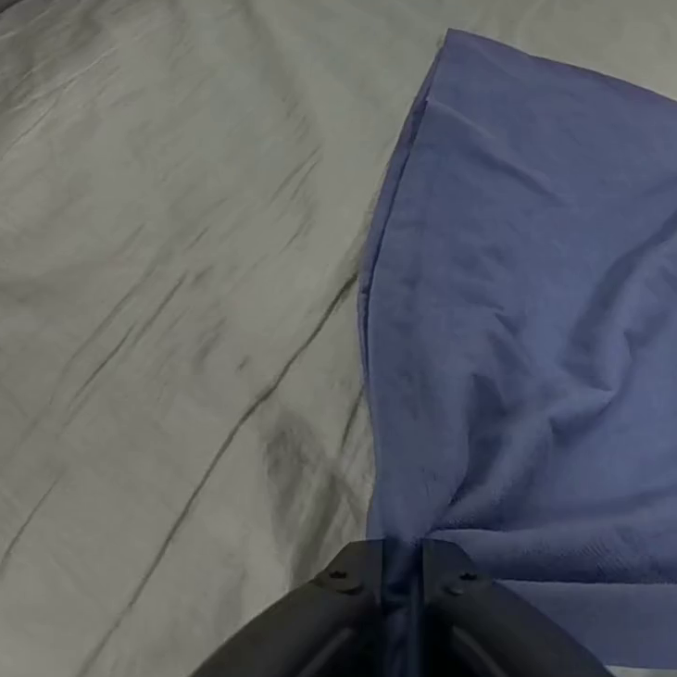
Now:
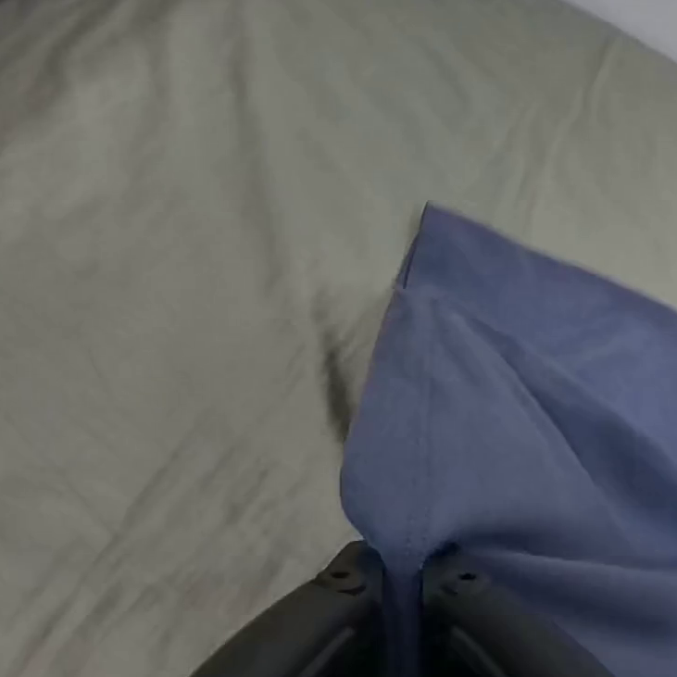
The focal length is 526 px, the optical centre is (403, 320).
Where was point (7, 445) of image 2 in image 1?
[77, 239]
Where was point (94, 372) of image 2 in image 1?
[150, 181]
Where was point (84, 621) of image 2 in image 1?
[140, 350]
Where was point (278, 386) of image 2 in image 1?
[305, 169]
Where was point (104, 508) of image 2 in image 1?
[161, 263]
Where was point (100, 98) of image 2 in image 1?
[131, 32]
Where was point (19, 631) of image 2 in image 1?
[78, 370]
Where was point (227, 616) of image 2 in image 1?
[271, 326]
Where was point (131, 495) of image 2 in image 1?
[185, 250]
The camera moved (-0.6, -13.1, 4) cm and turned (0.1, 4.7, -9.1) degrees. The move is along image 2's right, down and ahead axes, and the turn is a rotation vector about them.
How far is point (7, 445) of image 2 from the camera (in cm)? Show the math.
Match in image 1: (77, 239)
Lens distortion: too large to triangulate
Depth ≈ 19.6 cm
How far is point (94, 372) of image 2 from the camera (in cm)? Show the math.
Match in image 1: (150, 181)
Lens distortion: too large to triangulate
Depth ≈ 22.9 cm
